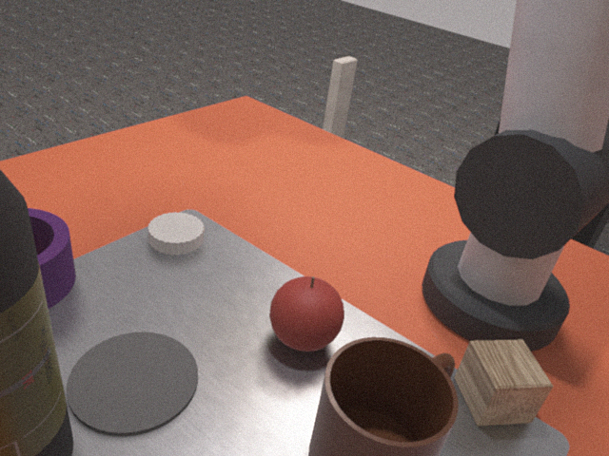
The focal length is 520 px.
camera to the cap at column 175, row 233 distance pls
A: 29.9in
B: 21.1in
B

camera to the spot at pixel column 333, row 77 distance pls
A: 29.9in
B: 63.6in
B

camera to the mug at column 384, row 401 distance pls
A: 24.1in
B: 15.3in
B

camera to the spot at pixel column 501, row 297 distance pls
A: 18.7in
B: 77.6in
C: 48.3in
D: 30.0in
A

